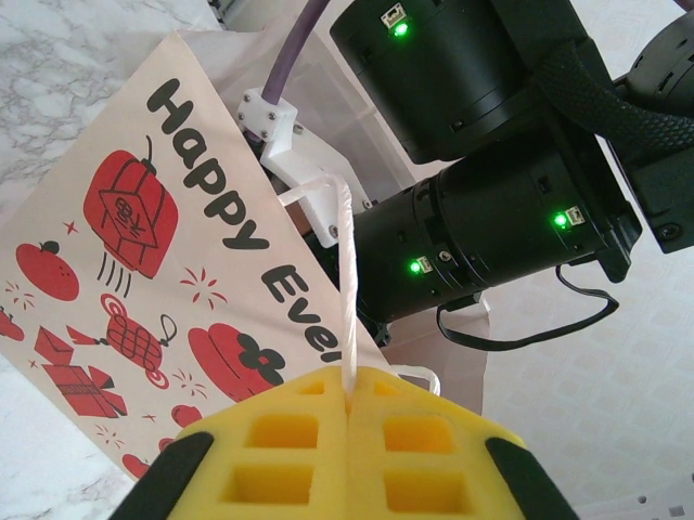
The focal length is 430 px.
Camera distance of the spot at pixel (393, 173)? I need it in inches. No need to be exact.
The depth is 10 in.
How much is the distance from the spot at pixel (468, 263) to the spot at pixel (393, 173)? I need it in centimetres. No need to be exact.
Looks like 10 cm.
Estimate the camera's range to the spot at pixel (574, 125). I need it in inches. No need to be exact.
Approximately 6 in.
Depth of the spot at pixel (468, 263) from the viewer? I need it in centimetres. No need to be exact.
Somewhere near 17 cm.
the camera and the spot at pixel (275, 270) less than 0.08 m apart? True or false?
False.
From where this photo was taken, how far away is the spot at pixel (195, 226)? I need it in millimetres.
I'd say 167 mm.
